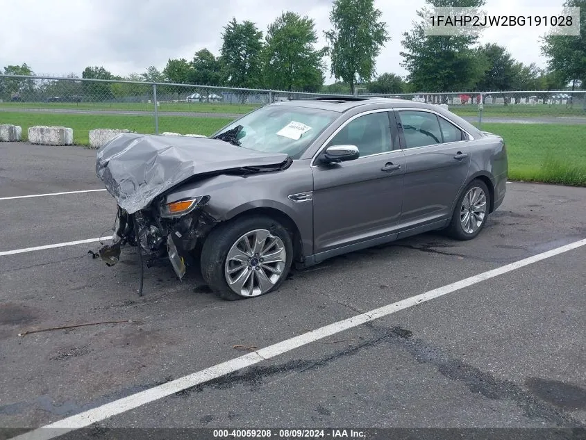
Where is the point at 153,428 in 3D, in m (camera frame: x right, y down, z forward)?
(-0.73, 1.09, 2.91)

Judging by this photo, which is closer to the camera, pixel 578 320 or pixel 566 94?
pixel 578 320

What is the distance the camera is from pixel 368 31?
64.7 metres

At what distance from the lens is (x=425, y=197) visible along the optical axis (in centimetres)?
593

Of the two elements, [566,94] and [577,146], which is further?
[577,146]

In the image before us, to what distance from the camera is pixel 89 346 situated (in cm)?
380

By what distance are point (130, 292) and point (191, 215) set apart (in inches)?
39.2

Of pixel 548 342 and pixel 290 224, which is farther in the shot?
pixel 290 224

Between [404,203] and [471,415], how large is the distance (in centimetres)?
292

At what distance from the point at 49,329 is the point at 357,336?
7.35ft

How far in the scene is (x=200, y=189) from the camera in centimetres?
434

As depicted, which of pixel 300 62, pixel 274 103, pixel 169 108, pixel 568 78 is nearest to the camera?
pixel 274 103

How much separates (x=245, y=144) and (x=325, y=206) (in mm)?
1089

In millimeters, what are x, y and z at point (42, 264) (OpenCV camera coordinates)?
(-2461, 437, 5475)

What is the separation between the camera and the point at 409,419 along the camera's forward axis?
3.03 metres

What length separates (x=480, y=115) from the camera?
1253 cm

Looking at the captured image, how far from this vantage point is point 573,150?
15.1m

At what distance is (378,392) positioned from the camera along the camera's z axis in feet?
10.8

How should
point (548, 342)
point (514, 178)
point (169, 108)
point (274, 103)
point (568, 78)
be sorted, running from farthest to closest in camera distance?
point (568, 78), point (169, 108), point (514, 178), point (274, 103), point (548, 342)

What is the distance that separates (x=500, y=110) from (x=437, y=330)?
11286 millimetres

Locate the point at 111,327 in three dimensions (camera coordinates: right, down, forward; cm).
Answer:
(-134, 79, 410)

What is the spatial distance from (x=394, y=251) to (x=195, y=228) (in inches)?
103

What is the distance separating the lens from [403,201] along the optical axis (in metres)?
5.70
